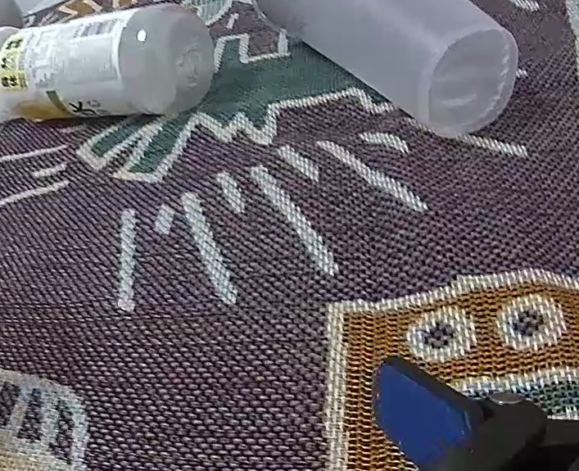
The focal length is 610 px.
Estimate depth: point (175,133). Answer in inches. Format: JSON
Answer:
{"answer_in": 12.2}
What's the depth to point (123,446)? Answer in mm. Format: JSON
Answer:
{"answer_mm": 181}
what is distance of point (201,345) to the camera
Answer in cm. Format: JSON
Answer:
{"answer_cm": 20.7}
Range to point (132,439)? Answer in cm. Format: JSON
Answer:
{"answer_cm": 18.3}
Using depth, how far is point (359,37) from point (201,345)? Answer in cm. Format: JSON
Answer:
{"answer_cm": 15.8}
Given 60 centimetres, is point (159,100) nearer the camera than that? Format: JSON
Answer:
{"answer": true}
